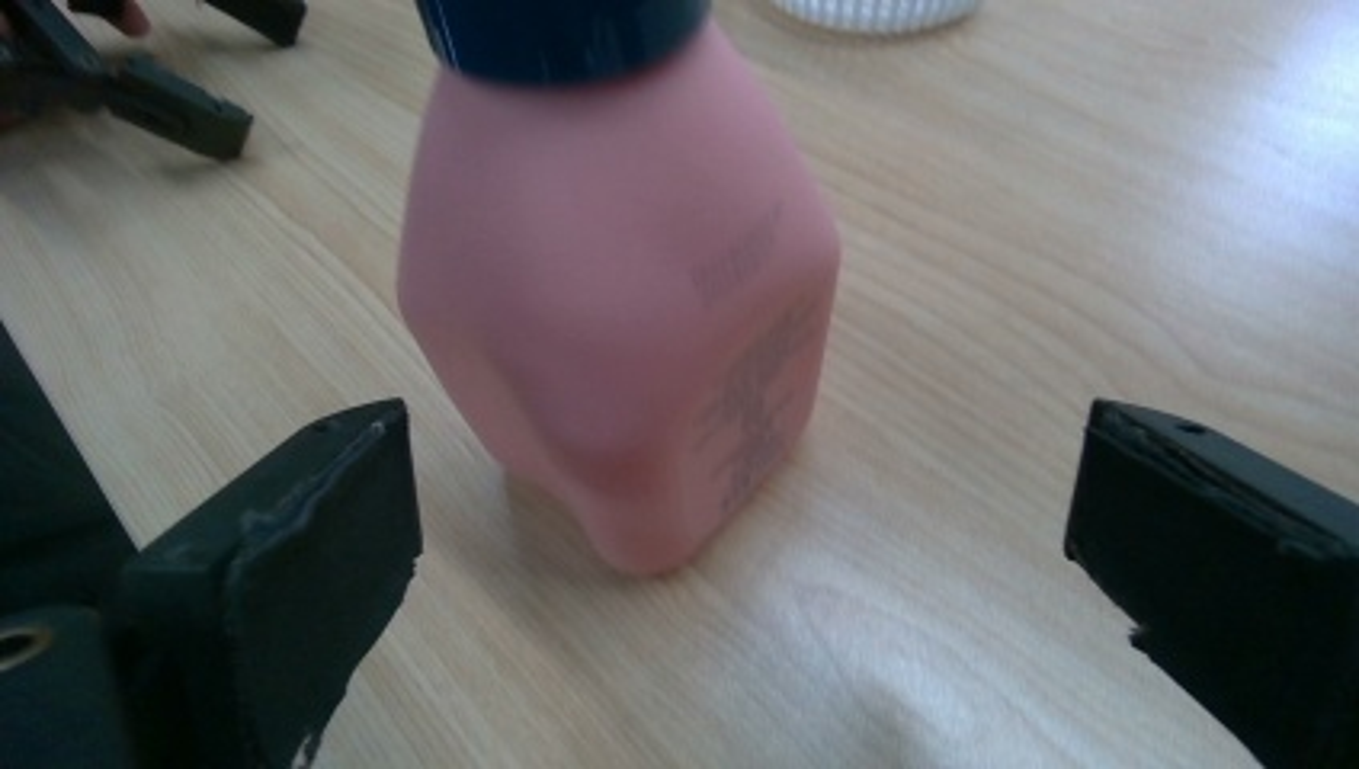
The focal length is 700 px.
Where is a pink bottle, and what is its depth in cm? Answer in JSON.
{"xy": [620, 245], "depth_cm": 9.6}
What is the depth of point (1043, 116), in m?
0.25
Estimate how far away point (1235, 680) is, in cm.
6.7
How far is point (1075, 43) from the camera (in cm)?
27.8
